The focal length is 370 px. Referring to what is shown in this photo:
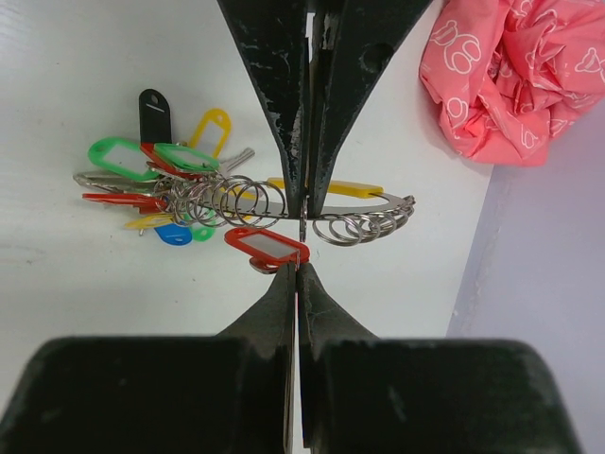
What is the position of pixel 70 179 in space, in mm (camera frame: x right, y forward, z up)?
(-136, 214, 29)

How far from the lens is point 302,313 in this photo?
0.305 ft

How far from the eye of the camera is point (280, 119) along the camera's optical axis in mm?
110

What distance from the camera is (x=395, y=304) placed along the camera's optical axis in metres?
0.508

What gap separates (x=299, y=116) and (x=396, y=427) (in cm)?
9.4

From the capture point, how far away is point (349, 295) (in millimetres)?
430

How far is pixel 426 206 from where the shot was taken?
0.506 m

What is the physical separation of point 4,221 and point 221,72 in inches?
6.40

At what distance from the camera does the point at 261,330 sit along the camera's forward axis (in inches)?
3.21

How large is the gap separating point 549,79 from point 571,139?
178 mm

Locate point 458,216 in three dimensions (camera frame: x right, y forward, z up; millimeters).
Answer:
(245, 580, 19)

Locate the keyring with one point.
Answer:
(378, 200)

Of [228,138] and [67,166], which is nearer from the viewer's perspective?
[67,166]

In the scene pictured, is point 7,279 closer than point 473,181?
Yes

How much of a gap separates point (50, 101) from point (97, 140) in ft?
0.098

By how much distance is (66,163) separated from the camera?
8.30 inches

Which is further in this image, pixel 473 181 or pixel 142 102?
pixel 473 181

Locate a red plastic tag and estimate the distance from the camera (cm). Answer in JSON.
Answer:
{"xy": [267, 246], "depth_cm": 16.3}

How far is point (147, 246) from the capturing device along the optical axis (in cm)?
25.5
